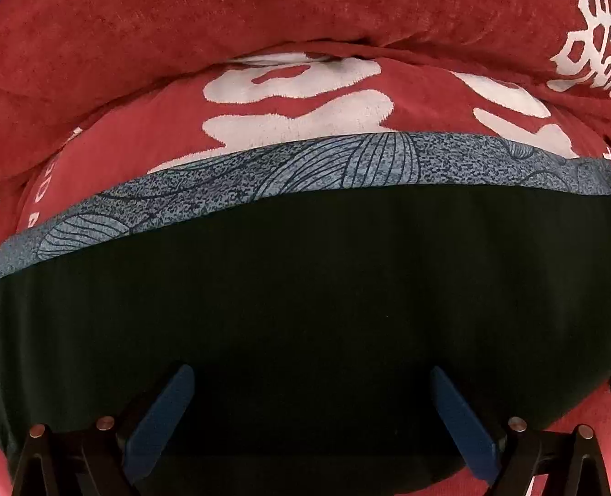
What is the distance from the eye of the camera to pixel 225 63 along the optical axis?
0.206 meters

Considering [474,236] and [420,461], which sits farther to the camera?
[474,236]

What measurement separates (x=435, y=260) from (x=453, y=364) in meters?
0.045

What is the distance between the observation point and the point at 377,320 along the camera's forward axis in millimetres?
105

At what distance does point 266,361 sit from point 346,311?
0.121ft

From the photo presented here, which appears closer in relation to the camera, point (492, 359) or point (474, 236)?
point (492, 359)

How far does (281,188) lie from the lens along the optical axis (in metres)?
0.122

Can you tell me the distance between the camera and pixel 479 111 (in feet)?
0.550

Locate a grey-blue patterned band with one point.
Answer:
(352, 162)

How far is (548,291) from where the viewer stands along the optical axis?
0.103m

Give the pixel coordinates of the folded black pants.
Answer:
(307, 299)

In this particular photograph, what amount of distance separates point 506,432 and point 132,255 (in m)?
0.171

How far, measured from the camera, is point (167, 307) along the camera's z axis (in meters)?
0.114

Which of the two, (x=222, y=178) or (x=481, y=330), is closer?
(x=481, y=330)

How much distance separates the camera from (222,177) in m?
0.126

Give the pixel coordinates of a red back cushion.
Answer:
(215, 30)

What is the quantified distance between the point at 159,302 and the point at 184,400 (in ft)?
0.152

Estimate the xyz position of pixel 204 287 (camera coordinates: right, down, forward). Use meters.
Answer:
(-0.043, 0.016, 0.114)

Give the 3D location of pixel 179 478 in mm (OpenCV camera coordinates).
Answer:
(-57, 99, 84)

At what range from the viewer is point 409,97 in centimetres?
16.5
